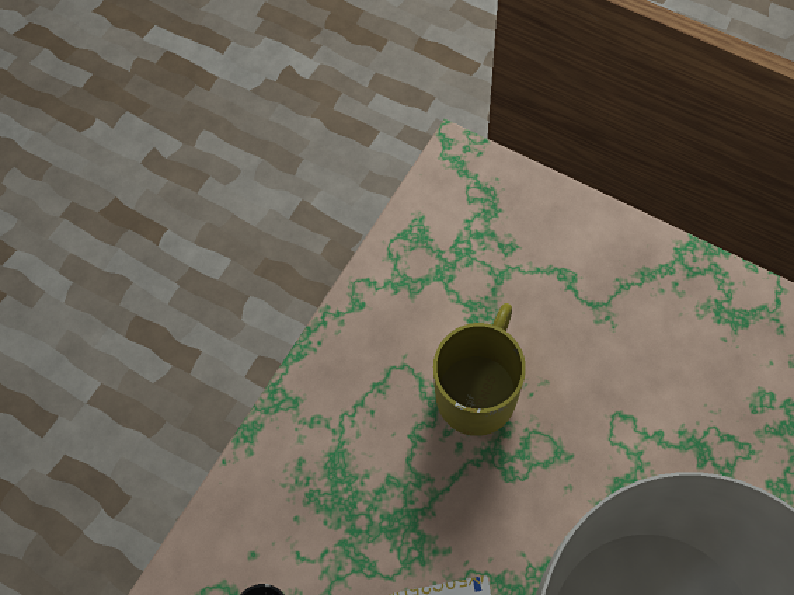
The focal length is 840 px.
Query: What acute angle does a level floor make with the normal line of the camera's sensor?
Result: 68°
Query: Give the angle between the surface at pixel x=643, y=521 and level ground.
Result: 73°
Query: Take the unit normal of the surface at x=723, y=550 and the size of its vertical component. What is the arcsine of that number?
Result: 18°
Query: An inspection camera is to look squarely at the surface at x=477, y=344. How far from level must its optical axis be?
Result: 1°
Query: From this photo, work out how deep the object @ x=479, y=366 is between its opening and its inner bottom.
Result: 3.3 in
